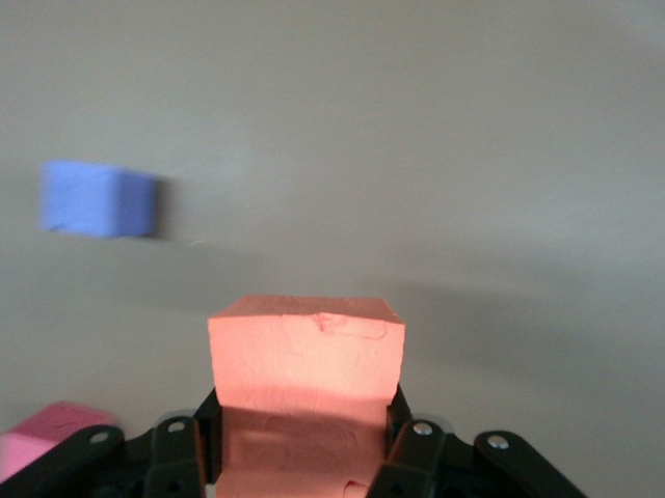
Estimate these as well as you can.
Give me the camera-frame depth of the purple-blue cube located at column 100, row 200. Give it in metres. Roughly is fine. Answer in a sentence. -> Seen from the camera, the purple-blue cube located at column 100, row 200 lies at a depth of 0.33 metres.
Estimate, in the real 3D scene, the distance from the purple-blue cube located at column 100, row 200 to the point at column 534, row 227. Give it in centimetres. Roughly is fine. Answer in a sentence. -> Measured point to point, the purple-blue cube located at column 100, row 200 and the point at column 534, row 227 are 38 centimetres apart.
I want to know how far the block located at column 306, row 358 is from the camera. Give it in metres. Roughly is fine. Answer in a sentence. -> From where the picture was taken, the block located at column 306, row 358 is about 0.13 metres away.
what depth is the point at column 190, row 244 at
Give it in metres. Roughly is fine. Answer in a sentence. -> Seen from the camera, the point at column 190, row 244 lies at a depth of 0.39 metres.
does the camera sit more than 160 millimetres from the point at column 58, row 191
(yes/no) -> Yes
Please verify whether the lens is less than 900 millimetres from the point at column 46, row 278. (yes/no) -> Yes
